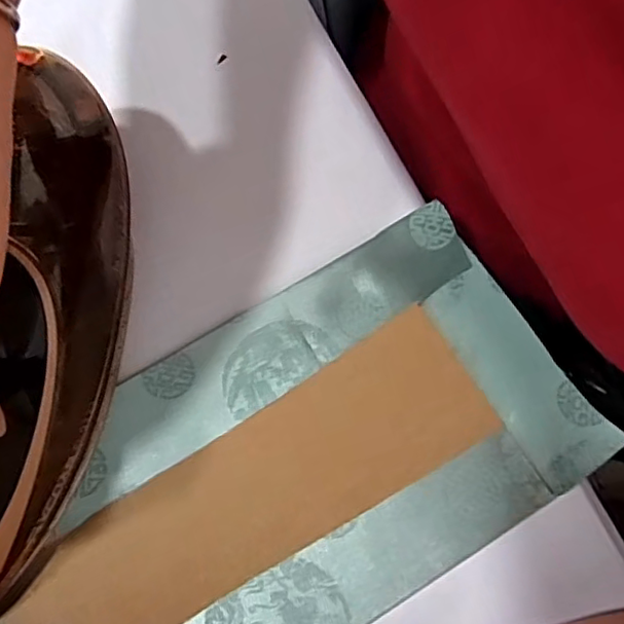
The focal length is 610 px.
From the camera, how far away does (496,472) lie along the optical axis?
0.306m

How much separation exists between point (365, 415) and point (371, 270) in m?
0.075

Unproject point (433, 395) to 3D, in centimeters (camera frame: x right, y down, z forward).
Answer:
(6.0, 4.2, 31.6)

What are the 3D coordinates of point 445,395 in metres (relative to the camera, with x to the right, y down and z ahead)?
(0.066, 0.042, 0.317)

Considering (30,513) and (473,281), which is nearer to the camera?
(30,513)

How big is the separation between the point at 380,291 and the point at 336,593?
0.147m

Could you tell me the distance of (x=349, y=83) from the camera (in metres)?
0.374

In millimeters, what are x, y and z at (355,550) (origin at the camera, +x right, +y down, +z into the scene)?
(19, 111, 290)

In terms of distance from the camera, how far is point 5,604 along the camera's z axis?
271mm

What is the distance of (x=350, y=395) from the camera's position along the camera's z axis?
31.2 centimetres

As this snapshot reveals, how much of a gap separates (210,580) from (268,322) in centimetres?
12.6

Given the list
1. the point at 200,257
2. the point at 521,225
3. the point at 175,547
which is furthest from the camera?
the point at 200,257

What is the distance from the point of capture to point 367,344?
1.044 ft

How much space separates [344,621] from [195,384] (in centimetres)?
12.8

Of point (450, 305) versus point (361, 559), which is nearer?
point (361, 559)

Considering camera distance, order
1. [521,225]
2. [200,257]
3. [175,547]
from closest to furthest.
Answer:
[521,225]
[175,547]
[200,257]

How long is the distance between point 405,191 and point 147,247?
0.146 meters

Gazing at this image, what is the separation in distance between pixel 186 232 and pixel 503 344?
7.02 inches

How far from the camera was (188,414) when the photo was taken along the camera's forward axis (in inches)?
11.85

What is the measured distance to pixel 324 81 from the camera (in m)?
0.369

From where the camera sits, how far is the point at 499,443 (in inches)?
12.27

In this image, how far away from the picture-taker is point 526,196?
0.796ft

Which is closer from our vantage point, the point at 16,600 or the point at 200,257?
the point at 16,600
